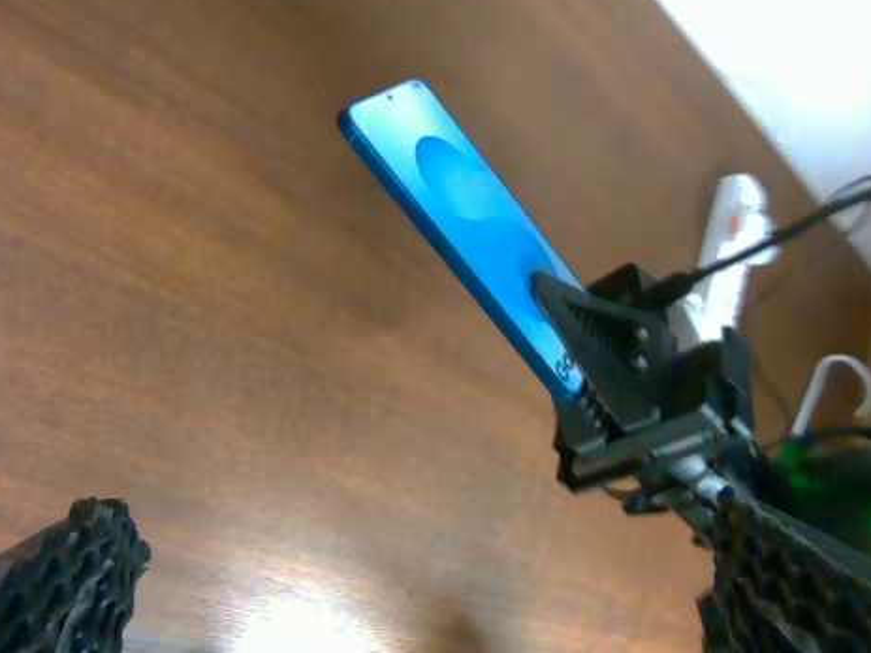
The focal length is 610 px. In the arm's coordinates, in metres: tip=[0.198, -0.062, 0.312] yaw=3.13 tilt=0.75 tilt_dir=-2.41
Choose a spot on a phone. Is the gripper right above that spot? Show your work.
Phone: pixel (403, 134)
Where the gripper would land: (120, 376)
Offset right in the image ~ 0.085 m
Offset up in the image ~ 0.116 m
Image right, in the arm's axes = (cos(yaw), sin(yaw)) = (cos(3.13), sin(3.13)) = (-1.000, 0.012)
Image up, in the arm's axes = (-sin(yaw), cos(yaw)) = (-0.012, -1.000)
Move = offset right * image right + offset up * image up = 0.085 * (-1.000, 0.012) + 0.116 * (-0.012, -1.000) = (-0.086, -0.115) m
Goal = tip + move = (0.198, -0.062) + (-0.086, -0.115) = (0.112, -0.177) m
Distance to move = sqrt((-0.086)**2 + (-0.115)**2) = 0.144 m
Lined up (within 0.02 m)? 0.144 >= 0.02, so no
